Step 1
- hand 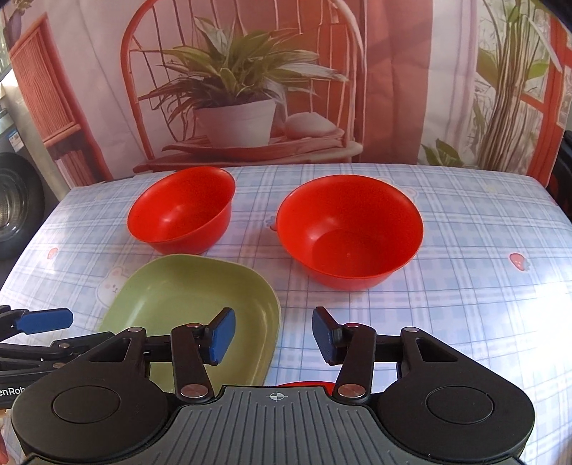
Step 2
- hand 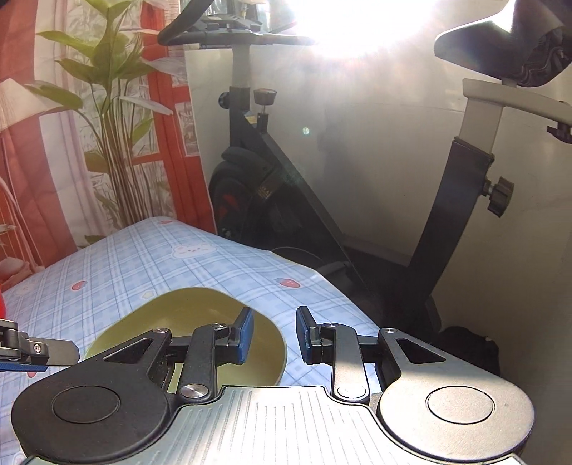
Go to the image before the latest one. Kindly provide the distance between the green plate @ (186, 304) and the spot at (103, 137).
approx. 47.8 cm
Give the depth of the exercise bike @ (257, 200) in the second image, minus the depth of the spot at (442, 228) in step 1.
44.8 cm
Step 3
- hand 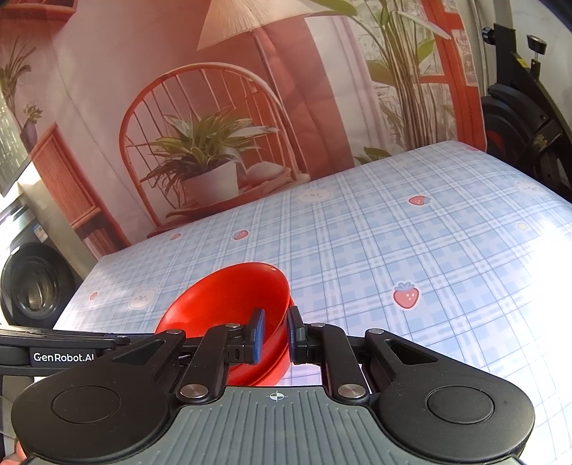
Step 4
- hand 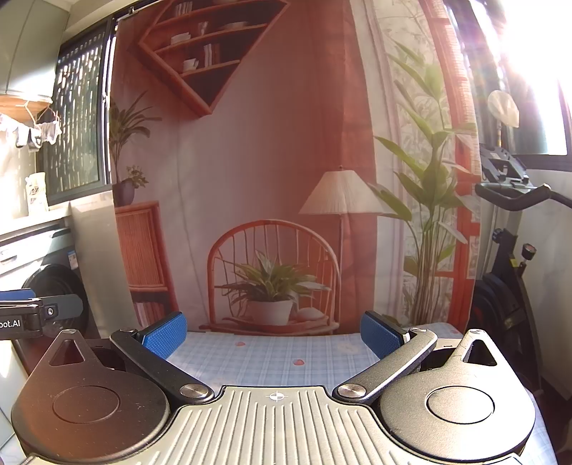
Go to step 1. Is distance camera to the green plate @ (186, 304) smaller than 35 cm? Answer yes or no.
yes
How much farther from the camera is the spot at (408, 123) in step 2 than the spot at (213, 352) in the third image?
50.2 cm
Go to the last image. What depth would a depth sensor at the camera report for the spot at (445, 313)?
approx. 77.4 cm
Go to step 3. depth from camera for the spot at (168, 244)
approx. 51.8 cm
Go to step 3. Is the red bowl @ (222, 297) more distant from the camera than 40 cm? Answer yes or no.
no
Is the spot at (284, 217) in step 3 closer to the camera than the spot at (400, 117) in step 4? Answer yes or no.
yes
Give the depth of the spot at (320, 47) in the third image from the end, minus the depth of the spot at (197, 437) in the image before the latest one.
61.6 cm
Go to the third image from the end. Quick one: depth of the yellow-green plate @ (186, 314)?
approx. 22.1 cm
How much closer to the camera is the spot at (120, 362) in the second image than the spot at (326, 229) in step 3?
28.1 cm
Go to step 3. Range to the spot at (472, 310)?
approx. 17.7 cm
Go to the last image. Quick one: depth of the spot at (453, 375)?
approx. 5.5 cm
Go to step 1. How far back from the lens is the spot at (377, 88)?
approx. 35.8 cm
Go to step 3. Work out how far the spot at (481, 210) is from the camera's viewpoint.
approx. 25.6 cm
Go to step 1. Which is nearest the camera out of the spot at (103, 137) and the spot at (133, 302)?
the spot at (133, 302)
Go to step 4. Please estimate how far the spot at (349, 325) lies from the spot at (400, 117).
approx. 67.8 cm
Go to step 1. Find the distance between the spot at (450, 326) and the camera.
approx. 17.8 cm
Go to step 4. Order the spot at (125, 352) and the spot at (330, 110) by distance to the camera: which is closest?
the spot at (125, 352)
